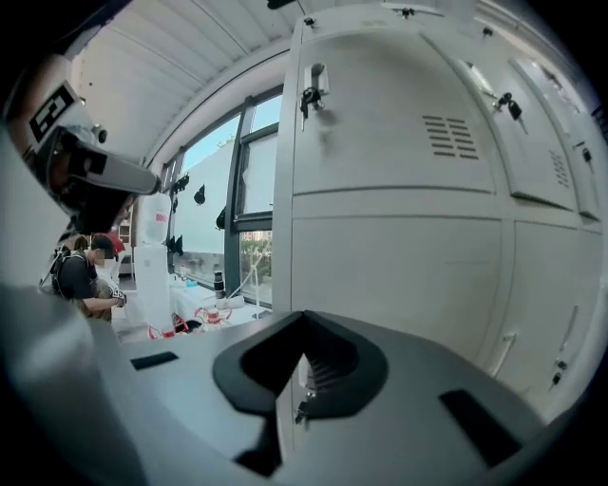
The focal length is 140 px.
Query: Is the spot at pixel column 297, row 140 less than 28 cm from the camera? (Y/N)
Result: Y.
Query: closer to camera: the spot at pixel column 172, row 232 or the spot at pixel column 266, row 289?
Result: It's the spot at pixel column 266, row 289.
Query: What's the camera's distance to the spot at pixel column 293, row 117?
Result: 18.0 cm, roughly.
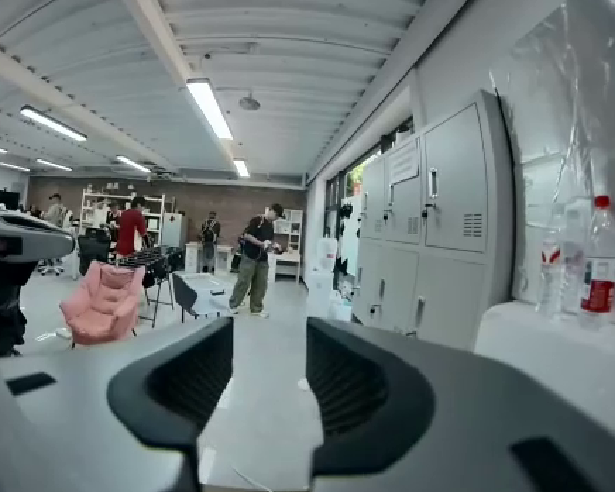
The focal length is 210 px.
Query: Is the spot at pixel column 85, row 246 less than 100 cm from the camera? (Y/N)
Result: N.
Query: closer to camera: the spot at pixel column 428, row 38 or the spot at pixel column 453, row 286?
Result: It's the spot at pixel column 453, row 286.
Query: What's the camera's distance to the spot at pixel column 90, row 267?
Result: 153.9 cm, roughly.
